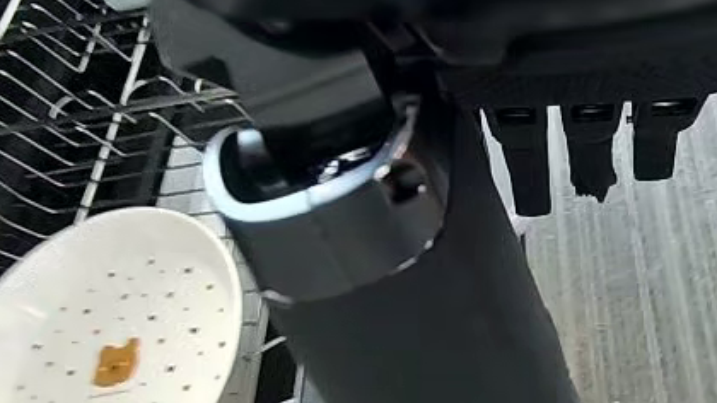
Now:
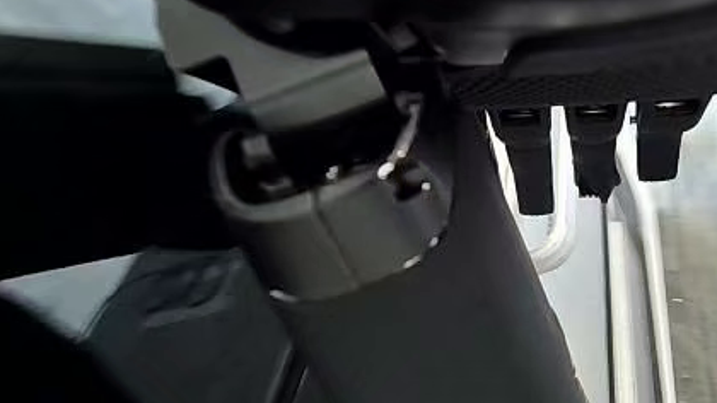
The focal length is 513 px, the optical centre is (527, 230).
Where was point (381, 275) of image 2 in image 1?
on the gripper
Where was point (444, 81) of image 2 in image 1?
on the gripper
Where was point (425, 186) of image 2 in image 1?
on the gripper
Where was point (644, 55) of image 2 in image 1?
on the gripper
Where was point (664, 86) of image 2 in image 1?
on the gripper
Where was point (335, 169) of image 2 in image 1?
on the gripper
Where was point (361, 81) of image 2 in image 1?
on the gripper
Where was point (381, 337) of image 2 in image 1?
on the gripper
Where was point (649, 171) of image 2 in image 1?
on the gripper
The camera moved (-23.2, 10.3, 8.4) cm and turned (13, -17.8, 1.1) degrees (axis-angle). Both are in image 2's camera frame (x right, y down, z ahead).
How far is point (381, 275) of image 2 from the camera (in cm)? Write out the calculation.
Same point in image 1: it moves with the camera, so can't triangulate
Depth by eye ≈ 6.2 cm
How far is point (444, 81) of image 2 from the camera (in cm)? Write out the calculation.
Same point in image 1: it moves with the camera, so can't triangulate
Depth by eye ≈ 6.5 cm
